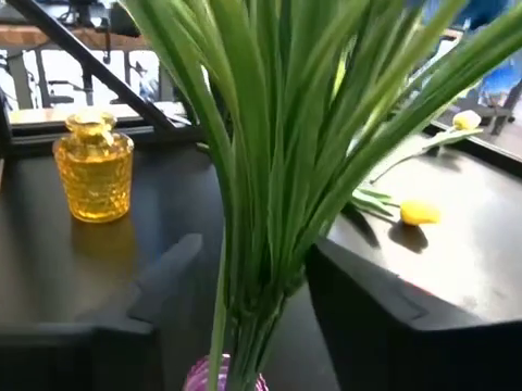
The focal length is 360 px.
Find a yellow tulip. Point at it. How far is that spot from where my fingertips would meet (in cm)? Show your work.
Where the fingertips would meet: pixel (262, 252), depth: about 10.9 cm
Yellow tulip: pixel (420, 213), depth: about 38.0 cm
Forward = object depth - fingertip depth = 38.0 - 10.9 = 27.1 cm
Right of the fingertips: about 19.6 cm
Down from the fingertips: about 0.4 cm
Distance = sqrt(forward^2 + right^2 + down^2) = sqrt(27.1^2 + 19.6^2 + 0.4^2) = 33.4 cm
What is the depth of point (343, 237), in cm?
37.9
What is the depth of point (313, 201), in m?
0.09
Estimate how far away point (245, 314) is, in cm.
10.5
